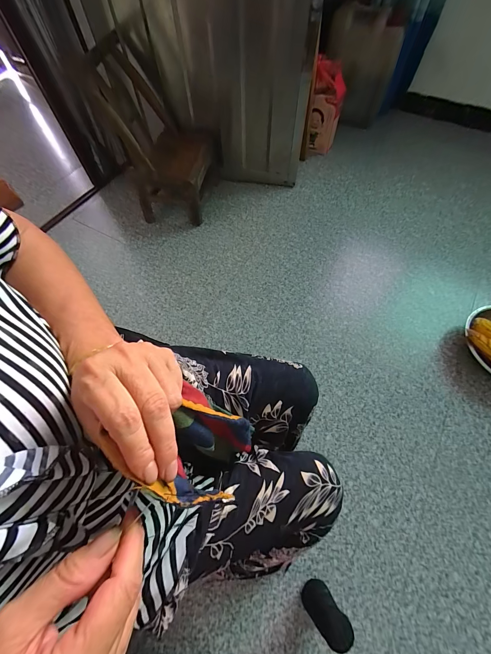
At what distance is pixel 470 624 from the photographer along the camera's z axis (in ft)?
1.97

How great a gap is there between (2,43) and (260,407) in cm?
240.4

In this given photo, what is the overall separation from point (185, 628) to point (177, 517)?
1.653 ft

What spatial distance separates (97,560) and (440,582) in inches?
33.50

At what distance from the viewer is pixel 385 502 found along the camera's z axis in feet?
2.31

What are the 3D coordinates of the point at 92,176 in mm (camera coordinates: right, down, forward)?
(-671, -663, 1210)

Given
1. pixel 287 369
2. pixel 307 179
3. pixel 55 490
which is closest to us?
pixel 55 490

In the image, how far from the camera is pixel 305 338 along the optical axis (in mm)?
926

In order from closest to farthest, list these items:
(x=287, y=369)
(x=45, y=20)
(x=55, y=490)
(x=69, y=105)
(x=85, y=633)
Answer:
(x=85, y=633) < (x=55, y=490) < (x=287, y=369) < (x=45, y=20) < (x=69, y=105)

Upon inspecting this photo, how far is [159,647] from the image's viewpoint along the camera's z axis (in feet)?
1.92

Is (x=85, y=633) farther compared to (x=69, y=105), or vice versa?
(x=69, y=105)

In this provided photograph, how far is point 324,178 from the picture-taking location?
1330 millimetres

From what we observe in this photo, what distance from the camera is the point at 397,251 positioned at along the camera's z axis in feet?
3.73

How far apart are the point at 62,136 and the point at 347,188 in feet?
6.29

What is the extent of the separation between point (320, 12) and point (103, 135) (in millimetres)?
1342

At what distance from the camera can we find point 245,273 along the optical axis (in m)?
1.05

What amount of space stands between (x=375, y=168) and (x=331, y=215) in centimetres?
40.2

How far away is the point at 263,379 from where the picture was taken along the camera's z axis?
0.44 metres

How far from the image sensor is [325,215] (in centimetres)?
122.5

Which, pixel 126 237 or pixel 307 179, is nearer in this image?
pixel 126 237

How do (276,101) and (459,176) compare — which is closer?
(276,101)

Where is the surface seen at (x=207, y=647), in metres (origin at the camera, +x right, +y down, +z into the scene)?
(-0.080, 0.677, 0.583)

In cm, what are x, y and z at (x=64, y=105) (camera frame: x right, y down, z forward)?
(-64.7, -79.4, 98.5)
